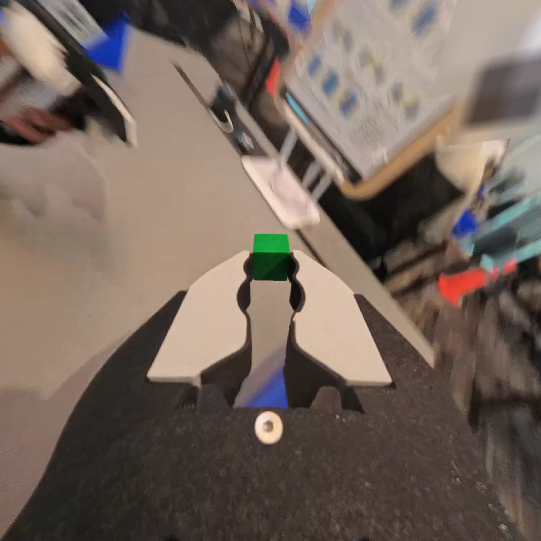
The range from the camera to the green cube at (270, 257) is twelve centimetres.
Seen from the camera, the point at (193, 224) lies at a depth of forty-one centimetres.
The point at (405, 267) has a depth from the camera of one hundred eighty-nine centimetres.
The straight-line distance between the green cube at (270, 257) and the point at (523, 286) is five hundred thirty-four centimetres.
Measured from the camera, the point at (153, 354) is seven centimetres away.
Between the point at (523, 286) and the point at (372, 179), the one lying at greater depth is the point at (523, 286).
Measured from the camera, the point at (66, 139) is thirty-six centimetres away.
